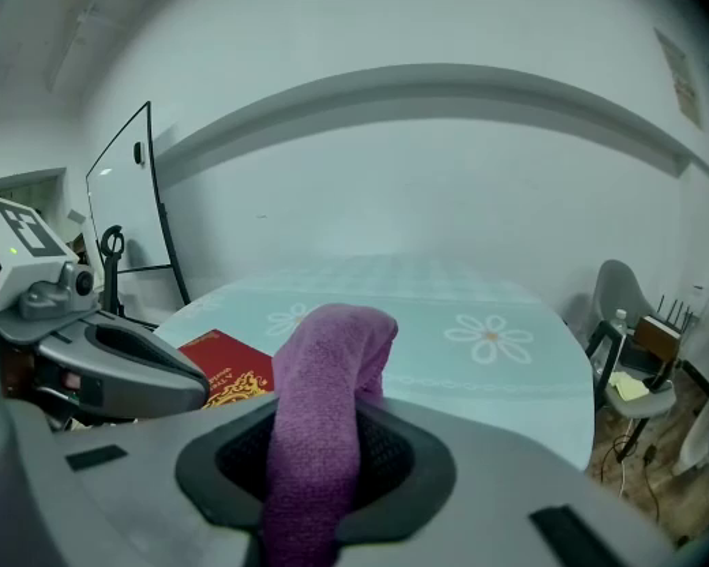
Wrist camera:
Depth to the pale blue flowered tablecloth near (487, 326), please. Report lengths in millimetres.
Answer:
Roughly 352 mm.
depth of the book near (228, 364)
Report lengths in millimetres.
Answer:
Roughly 220 mm.
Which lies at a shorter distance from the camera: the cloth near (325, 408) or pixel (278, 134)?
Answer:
The cloth near (325, 408).
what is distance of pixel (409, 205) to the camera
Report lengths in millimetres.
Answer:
Roughly 817 mm.
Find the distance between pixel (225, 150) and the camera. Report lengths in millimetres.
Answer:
Roughly 813 mm.
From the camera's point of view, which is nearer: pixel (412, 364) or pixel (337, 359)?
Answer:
Pixel (337, 359).
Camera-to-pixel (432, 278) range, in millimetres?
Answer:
Roughly 588 mm.
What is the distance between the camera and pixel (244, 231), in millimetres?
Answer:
Roughly 961 mm.
